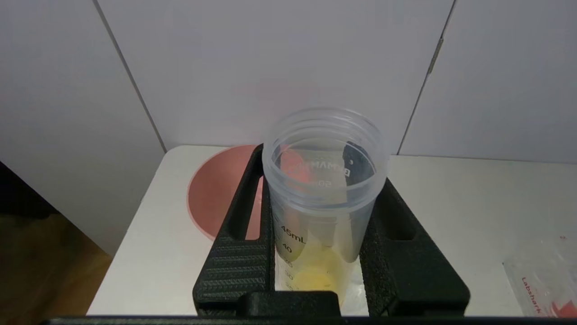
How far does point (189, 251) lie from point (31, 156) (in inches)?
17.33

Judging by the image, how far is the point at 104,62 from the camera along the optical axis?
0.390 metres

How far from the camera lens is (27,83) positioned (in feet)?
1.394

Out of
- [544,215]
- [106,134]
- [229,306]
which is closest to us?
[229,306]

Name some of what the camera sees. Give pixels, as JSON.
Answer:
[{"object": "tube", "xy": [325, 189]}]

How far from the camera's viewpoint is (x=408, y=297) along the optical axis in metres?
0.063

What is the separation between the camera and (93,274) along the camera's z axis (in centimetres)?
110.2

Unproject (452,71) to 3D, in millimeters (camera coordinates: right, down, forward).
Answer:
(213, -112, 367)

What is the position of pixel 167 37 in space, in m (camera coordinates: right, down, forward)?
(-0.147, -0.153, 0.360)

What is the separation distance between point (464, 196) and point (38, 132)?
2.392ft

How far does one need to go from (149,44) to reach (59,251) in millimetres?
1202

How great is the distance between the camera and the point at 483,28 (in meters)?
0.324

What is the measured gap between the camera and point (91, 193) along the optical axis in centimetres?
66.4

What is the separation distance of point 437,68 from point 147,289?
0.457 m

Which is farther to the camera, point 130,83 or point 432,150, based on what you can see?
point 432,150

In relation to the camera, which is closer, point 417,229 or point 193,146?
point 417,229

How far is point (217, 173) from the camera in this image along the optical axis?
39.7 centimetres

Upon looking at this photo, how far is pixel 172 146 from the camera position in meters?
0.518
